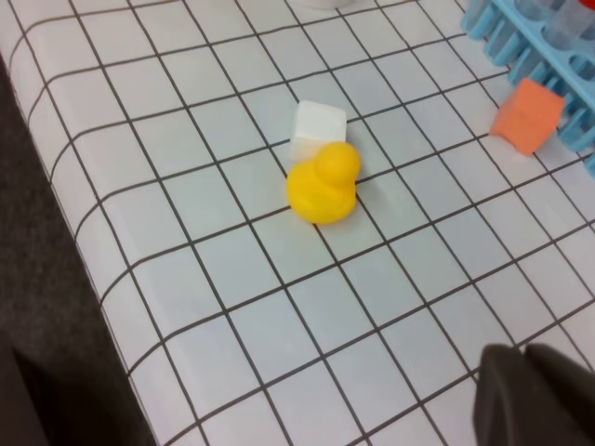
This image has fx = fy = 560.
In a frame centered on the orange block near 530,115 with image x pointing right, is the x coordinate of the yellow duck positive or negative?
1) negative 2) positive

1) negative

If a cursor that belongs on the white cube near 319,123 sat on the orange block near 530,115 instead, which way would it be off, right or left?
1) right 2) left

1) right

